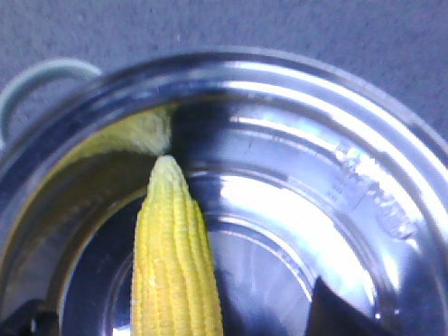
tool tip to the yellow corn @ [170, 235]: 0.117 m
